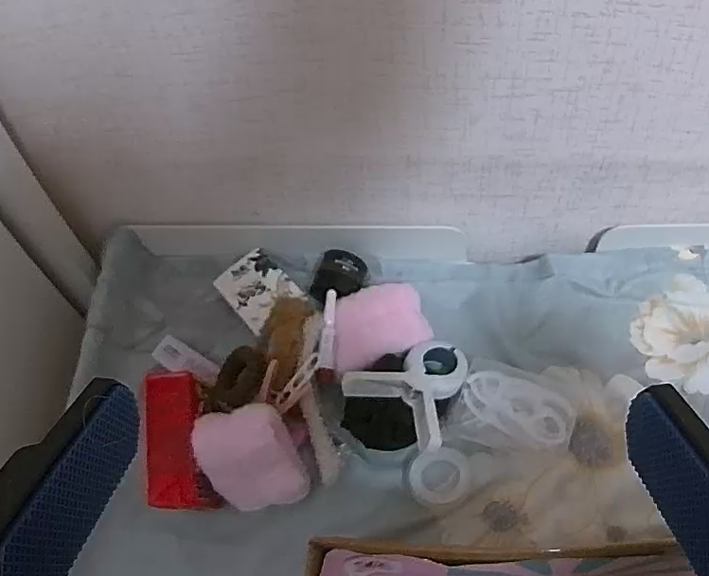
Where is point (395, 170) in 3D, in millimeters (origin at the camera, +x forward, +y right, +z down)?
(364, 26, -75)

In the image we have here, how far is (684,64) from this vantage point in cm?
26.9

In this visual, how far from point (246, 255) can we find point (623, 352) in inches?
11.49

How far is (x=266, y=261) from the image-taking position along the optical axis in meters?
0.436

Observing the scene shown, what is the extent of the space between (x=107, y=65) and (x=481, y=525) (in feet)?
1.171

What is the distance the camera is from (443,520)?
0.340 m

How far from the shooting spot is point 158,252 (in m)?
0.450

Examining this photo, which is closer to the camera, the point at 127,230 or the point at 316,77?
the point at 316,77

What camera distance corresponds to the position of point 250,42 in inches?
11.29

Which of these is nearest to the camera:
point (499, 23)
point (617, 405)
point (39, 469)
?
point (39, 469)

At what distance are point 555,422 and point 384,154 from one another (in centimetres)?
21.0

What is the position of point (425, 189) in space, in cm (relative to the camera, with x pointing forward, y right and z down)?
(37.7, 4.6, -6.4)

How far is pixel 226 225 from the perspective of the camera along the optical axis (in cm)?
42.2

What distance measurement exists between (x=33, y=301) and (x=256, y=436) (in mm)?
213

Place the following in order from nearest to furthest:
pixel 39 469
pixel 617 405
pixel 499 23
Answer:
pixel 39 469 < pixel 499 23 < pixel 617 405

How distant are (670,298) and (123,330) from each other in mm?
425

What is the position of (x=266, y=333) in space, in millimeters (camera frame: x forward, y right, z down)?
(405, -62, 32)

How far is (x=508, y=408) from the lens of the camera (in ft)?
1.243

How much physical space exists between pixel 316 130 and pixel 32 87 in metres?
0.187

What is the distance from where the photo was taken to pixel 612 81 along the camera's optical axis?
28.7 centimetres

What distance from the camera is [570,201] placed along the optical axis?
36.9cm

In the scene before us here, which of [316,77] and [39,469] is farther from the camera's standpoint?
[316,77]
